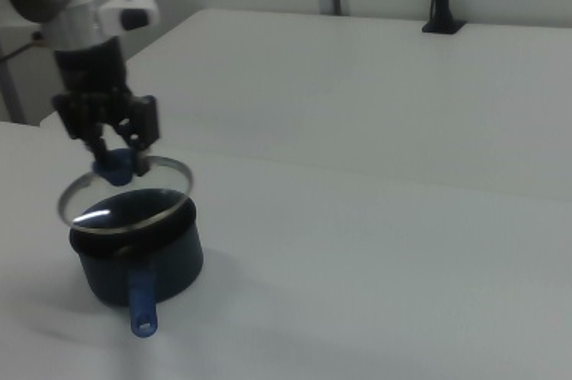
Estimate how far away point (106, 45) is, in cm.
102.4
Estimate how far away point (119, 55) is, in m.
1.034
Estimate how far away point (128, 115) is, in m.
1.084
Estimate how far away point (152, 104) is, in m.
1.048
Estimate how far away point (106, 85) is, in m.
1.027
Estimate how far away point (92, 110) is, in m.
1.073
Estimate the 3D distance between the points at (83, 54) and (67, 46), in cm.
2.5
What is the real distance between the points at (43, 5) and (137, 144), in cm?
23.2
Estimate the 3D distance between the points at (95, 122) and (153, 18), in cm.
15.4
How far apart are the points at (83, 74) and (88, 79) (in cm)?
0.7
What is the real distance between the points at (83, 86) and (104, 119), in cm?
6.1
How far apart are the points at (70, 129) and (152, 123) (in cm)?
12.1
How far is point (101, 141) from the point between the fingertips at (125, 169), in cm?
4.6
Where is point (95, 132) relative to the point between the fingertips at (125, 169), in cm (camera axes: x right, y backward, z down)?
-3.5, 0.8, -4.6
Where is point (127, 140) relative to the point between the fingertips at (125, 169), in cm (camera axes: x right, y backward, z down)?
1.2, 5.0, -3.3
